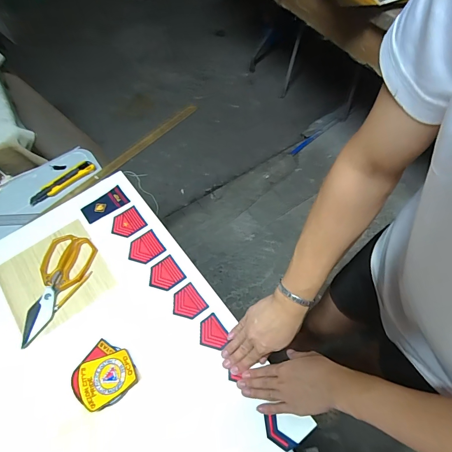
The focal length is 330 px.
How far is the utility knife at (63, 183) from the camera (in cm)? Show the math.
Opposite edges: (29, 203), (93, 163)
Physical span across the line of sight: about 17.9 cm
Apparent span = sqrt((93 - 29)^2 + (203 - 163)^2) = 75 px
Depth = focal length * physical span / apparent span = 330 * 17.9 / 75 = 78.8 cm
